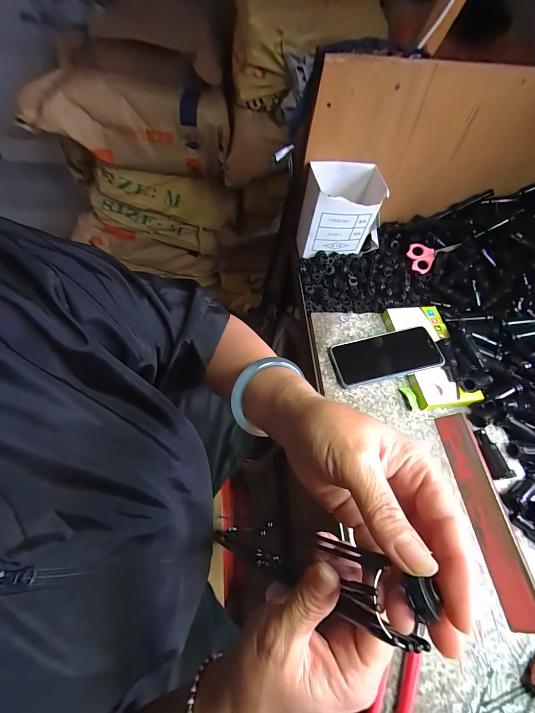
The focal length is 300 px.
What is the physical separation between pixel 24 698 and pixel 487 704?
0.393 meters

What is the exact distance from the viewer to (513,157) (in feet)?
1.757

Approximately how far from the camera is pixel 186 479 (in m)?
0.354

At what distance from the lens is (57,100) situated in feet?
2.453

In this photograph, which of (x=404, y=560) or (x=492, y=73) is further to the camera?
(x=492, y=73)

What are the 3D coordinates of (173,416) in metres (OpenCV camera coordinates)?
(-0.108, 0.069, 0.338)

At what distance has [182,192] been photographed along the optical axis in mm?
972

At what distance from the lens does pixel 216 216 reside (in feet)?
3.345

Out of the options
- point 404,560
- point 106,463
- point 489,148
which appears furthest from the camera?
point 489,148

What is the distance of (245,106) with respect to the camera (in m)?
0.851

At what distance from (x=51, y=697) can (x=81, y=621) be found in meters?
0.035

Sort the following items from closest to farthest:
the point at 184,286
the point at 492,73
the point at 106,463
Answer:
1. the point at 106,463
2. the point at 184,286
3. the point at 492,73

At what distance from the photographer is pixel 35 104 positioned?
747 millimetres

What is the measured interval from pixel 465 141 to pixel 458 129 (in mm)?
30

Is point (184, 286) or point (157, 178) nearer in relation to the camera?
point (184, 286)

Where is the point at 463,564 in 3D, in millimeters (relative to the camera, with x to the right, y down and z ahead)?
(85, 90, 128)

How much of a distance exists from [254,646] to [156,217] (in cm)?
118.9

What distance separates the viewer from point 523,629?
311 millimetres

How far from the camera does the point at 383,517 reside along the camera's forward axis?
0.143 meters

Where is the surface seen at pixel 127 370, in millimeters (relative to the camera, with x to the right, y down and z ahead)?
(-116, 12, 246)

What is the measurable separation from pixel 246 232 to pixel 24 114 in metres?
0.663

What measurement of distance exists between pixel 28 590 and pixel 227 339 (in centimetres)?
22.2

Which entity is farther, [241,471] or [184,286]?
[241,471]
